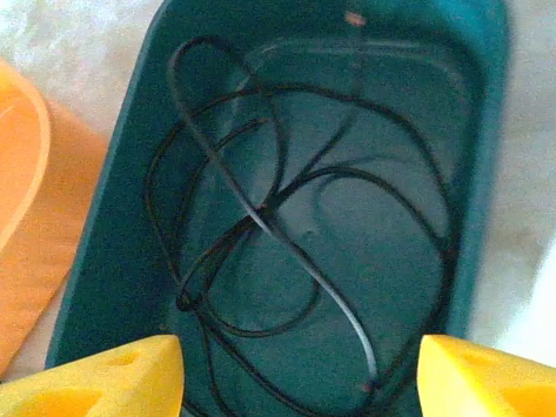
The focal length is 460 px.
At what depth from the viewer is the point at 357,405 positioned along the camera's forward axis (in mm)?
211

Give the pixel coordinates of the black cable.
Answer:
(274, 239)

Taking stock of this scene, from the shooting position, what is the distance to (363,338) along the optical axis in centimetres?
20.2

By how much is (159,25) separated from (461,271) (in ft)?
0.575

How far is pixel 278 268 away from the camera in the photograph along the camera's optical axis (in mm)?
239

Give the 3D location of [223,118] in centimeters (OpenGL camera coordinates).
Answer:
(-3.1, 5.2, -26.5)

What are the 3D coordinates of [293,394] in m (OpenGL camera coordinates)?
(0.007, -0.088, -0.224)

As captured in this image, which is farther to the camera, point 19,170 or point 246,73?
point 19,170

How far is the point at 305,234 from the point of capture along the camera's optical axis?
0.236 m

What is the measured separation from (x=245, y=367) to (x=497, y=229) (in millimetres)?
138

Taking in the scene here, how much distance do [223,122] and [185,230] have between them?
2.56 inches

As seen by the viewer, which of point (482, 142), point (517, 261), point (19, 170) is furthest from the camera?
point (19, 170)

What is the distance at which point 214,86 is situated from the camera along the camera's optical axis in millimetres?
257

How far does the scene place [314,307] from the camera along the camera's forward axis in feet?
0.747

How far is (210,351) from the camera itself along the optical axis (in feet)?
0.804

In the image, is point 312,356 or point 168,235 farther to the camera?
point 168,235

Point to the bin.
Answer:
(474, 75)

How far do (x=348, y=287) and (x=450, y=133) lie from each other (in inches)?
3.46

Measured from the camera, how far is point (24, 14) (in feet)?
1.226
